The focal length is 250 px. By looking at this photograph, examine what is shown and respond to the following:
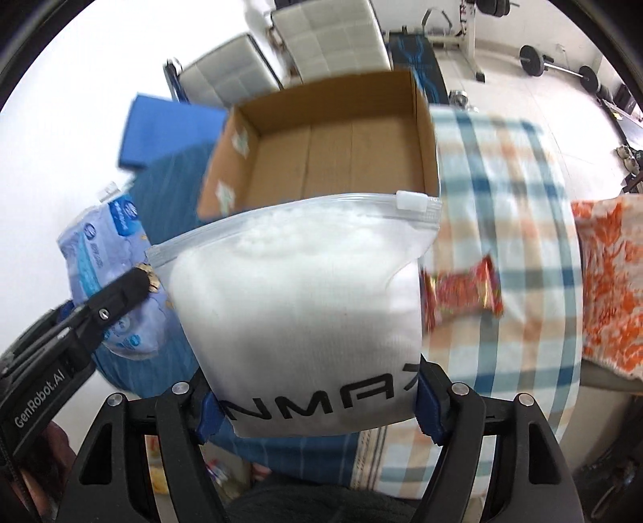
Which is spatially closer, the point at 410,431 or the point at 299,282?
the point at 299,282

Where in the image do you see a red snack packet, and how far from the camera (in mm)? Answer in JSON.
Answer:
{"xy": [462, 293], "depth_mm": 281}

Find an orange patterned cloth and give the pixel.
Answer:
(607, 281)

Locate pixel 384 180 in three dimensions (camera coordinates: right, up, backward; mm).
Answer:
(100, 143, -354)

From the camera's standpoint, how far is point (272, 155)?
1.456 ft

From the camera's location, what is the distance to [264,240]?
2.93 inches

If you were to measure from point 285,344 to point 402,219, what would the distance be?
5.4cm

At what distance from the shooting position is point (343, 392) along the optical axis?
8.1 centimetres

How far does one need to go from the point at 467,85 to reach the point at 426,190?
1529mm

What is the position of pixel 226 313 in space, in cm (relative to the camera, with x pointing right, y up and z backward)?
(-2.9, -1.2, -7.3)

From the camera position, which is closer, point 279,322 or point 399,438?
point 279,322

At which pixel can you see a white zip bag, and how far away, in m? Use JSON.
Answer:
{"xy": [297, 318], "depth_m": 0.073}

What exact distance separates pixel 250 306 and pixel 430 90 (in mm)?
1477

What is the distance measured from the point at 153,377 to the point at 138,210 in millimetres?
459

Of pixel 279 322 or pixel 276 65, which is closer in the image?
pixel 279 322

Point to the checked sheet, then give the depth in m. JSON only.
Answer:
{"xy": [506, 201], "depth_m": 0.280}

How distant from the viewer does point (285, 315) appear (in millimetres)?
73

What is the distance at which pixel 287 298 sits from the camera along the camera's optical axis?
0.236 feet

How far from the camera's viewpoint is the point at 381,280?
0.237 ft

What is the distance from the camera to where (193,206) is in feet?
1.637

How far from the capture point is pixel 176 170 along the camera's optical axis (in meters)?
0.547
